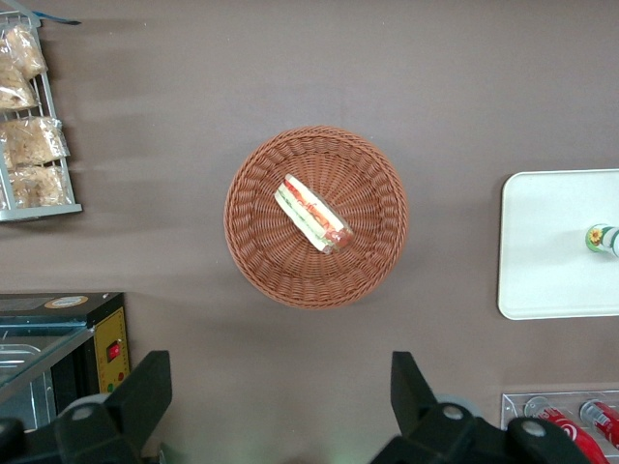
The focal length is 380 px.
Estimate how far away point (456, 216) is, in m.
0.64
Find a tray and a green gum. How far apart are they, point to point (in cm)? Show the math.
Tray: at (546, 243), depth ≈ 64.4 cm
Green gum: at (604, 239), depth ≈ 60.6 cm
Difference in the image plane ≈ 6.9 cm
Depth difference = 64.4 - 60.6 = 3.8 cm
Distance = sqrt(difference in the image plane^2 + depth difference^2) = sqrt(6.9^2 + 3.8^2) = 7.9 cm
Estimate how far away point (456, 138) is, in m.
0.62
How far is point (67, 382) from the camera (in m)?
0.53
